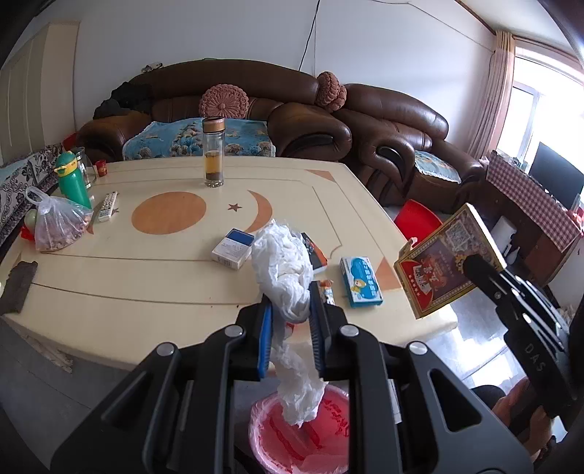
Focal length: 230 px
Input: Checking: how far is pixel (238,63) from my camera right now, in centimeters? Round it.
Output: approx. 137 cm
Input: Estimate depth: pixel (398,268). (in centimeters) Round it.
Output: approx. 19 cm
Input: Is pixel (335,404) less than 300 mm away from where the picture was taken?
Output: no
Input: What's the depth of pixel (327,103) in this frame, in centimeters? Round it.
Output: approx. 164 cm
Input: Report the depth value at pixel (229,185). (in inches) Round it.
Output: approx. 26 in
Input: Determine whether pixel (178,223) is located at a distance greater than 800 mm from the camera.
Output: no
